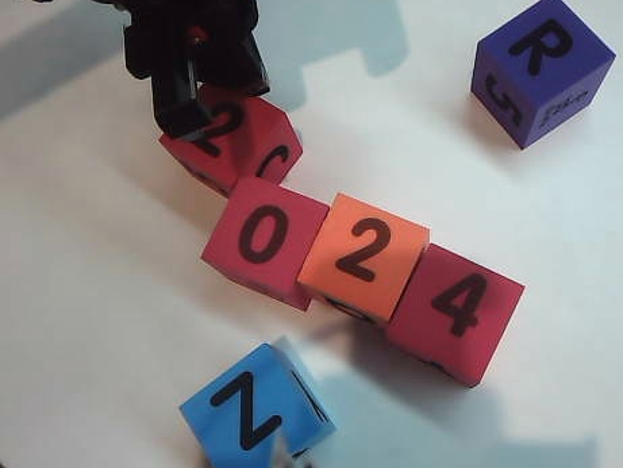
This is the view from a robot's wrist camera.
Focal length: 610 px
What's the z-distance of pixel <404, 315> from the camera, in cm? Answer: about 29 cm
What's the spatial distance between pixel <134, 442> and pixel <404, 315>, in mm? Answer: about 168 mm
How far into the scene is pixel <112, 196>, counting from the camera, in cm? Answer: about 39 cm
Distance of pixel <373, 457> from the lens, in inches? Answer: about 13 in
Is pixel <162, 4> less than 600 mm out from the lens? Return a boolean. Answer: true
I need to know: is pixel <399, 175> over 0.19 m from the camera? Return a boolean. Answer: true
